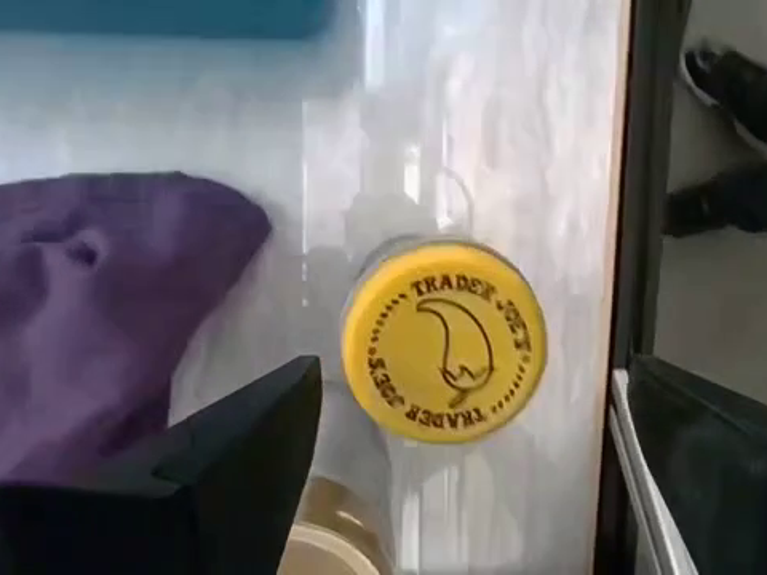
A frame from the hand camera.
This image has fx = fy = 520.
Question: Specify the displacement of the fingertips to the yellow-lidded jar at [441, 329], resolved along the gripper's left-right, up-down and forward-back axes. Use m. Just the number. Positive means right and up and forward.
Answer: [-0.008, 0.007, 0.011]

